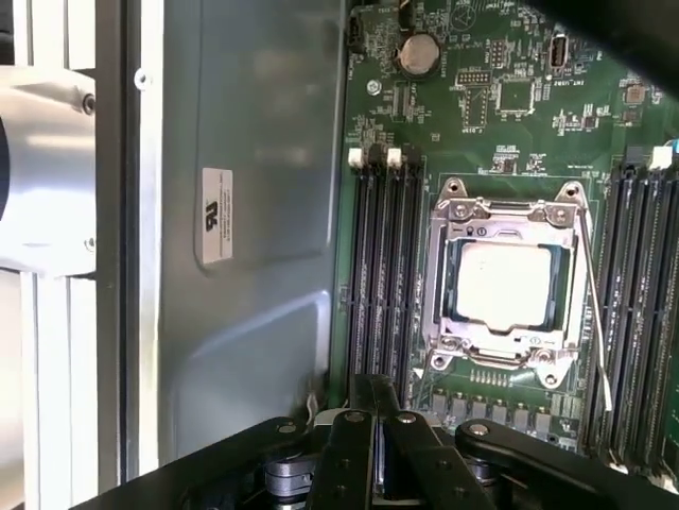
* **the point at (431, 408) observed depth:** 22.9 centimetres
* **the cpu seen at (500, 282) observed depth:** 20.6 centimetres
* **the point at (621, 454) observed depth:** 19.7 centimetres
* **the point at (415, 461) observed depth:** 8.9 centimetres
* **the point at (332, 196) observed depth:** 23.0 centimetres
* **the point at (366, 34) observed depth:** 22.4 centimetres
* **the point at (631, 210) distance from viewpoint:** 19.1 centimetres
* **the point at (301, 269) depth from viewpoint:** 20.4 centimetres
